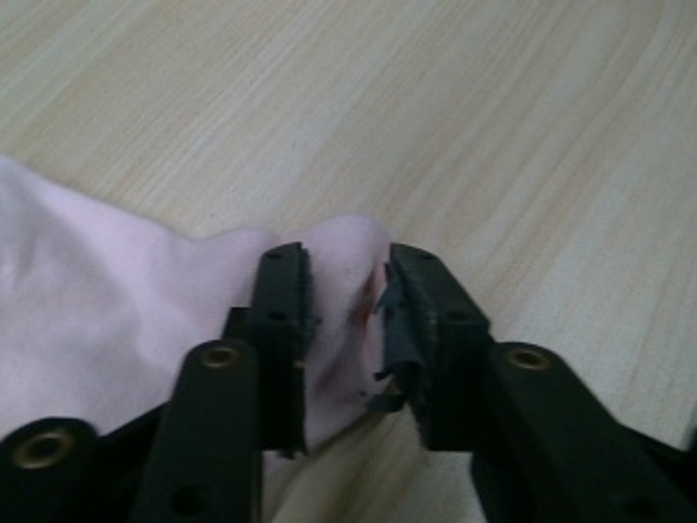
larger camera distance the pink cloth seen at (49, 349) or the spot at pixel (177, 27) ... The spot at pixel (177, 27)
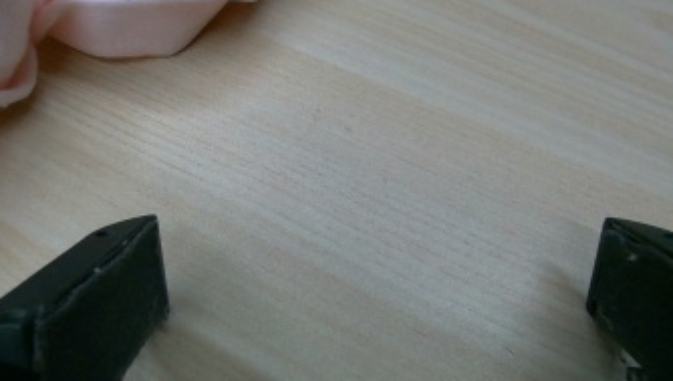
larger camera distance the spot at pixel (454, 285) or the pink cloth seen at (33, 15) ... The pink cloth seen at (33, 15)
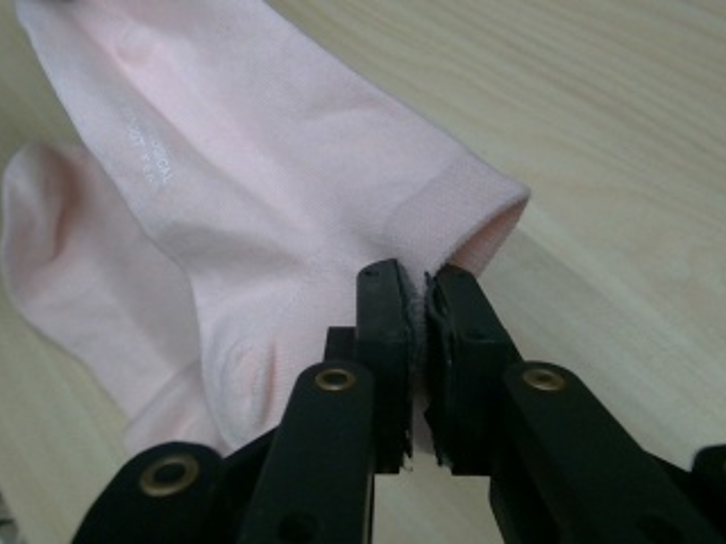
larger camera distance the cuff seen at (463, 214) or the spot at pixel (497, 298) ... The spot at pixel (497, 298)
